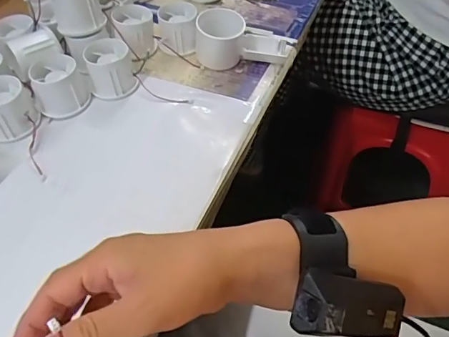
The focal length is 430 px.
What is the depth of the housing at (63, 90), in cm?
49.5
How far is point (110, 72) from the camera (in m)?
0.486
